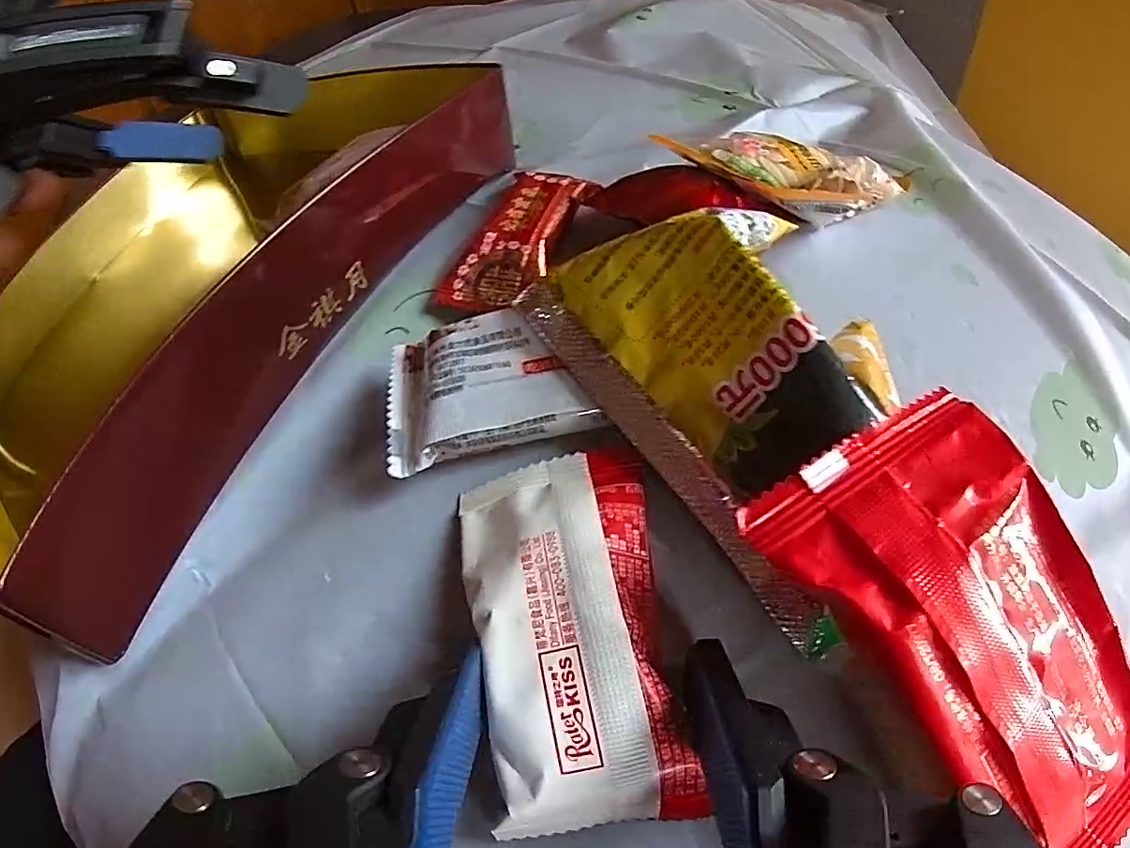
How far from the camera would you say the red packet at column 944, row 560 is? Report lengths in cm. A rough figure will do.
approx. 9 cm

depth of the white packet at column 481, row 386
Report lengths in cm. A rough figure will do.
approx. 15 cm

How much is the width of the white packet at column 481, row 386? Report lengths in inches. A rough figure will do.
approx. 2 in

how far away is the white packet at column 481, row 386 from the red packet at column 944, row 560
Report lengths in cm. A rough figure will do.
approx. 12 cm

